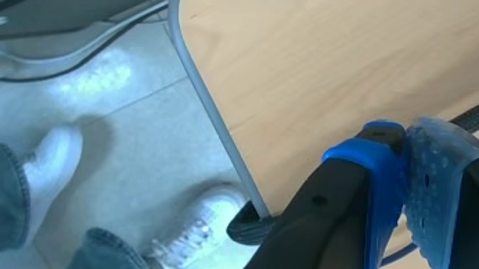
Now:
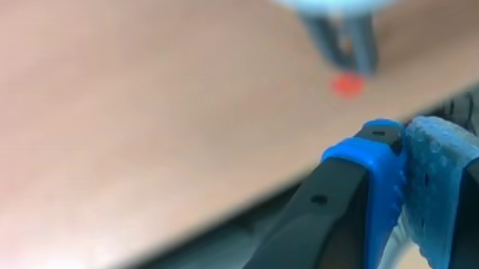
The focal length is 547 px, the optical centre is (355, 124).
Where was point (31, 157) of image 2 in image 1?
out of view
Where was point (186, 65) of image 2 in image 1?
out of view
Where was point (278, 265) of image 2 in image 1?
on the gripper
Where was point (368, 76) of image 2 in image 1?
out of view
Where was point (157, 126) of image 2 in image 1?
out of view
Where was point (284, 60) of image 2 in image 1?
out of view
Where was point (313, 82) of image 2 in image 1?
out of view
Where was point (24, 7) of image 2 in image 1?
out of view
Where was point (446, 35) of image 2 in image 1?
out of view
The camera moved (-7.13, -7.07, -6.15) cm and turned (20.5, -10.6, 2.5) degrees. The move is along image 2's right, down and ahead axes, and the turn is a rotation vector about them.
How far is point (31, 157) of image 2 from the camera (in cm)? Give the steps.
In image 1: out of view, so can't triangulate
Depth by eye ≈ 47.1 cm
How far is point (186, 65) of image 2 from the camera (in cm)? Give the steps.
In image 1: out of view, so can't triangulate
Depth by eye ≈ 47.4 cm
